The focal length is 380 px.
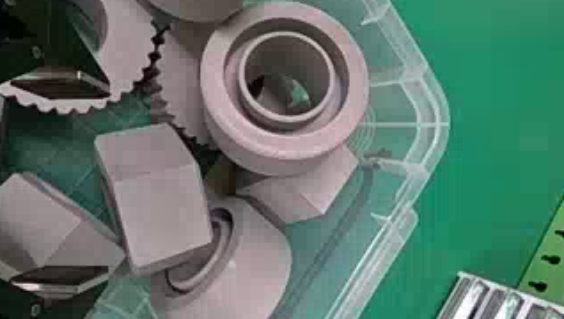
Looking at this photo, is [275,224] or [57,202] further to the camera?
[275,224]

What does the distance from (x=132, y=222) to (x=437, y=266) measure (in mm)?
418

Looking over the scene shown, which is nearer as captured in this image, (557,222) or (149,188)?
(149,188)

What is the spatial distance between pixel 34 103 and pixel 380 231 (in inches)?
8.71

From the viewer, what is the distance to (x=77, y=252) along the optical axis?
197 mm

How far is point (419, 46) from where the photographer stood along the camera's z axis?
45.8 centimetres

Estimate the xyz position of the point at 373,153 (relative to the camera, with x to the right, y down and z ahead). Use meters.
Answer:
(0.070, -0.004, 0.299)

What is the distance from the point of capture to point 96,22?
249 mm

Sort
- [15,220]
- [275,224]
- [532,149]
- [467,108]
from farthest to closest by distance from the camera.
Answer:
[532,149] → [467,108] → [275,224] → [15,220]

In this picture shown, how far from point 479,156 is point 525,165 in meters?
0.119

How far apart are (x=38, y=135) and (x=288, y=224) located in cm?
19.4

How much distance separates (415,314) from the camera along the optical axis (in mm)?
482

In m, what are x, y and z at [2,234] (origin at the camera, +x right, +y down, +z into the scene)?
(-0.140, 0.038, 0.185)

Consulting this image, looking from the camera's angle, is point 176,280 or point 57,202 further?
point 176,280

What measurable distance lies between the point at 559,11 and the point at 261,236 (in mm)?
622

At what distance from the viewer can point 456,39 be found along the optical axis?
490 millimetres

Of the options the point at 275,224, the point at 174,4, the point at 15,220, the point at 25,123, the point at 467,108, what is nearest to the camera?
the point at 15,220

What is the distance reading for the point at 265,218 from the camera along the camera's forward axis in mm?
278

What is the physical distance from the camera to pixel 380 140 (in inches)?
11.79

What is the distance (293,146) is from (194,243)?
0.084m

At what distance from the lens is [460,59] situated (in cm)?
49.5

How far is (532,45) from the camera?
22.60 inches

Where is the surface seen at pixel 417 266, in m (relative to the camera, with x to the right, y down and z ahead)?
(0.169, 0.135, 0.475)
